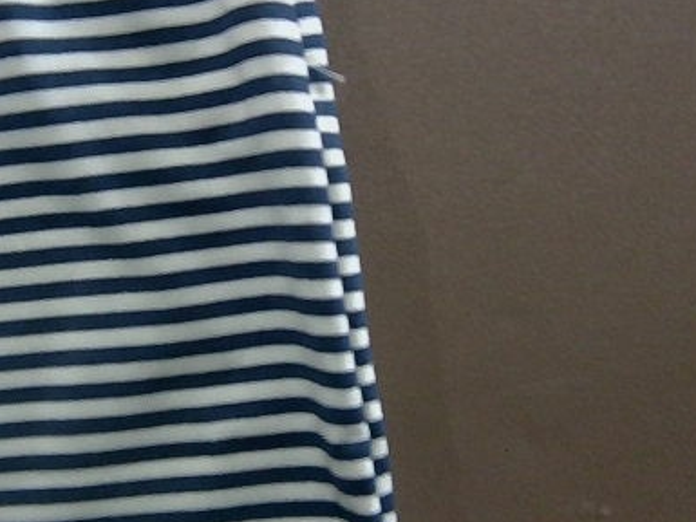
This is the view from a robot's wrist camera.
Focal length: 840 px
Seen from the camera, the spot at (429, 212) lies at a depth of 15.4 cm.
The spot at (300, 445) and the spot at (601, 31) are 9.2 cm apart.
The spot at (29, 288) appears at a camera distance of 14.9 cm.
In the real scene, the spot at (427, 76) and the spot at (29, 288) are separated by 8.3 cm, point to point.
